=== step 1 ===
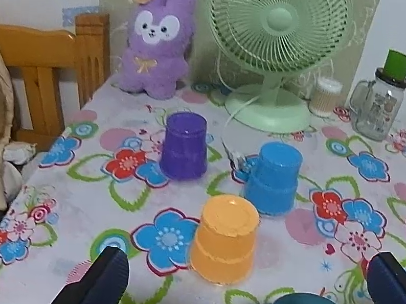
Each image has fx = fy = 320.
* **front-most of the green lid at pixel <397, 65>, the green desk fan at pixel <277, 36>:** the green desk fan
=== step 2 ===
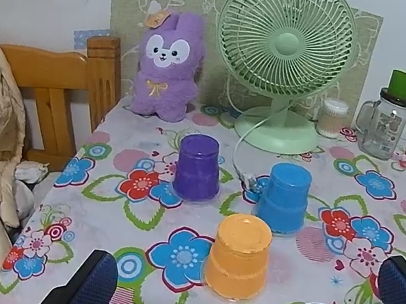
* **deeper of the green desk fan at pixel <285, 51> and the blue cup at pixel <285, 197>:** the green desk fan
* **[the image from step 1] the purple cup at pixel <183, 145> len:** 9.3 cm
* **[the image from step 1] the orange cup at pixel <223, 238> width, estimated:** 5.9 cm
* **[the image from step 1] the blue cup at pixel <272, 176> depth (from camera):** 37.2 cm
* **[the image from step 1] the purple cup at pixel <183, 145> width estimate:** 5.9 cm
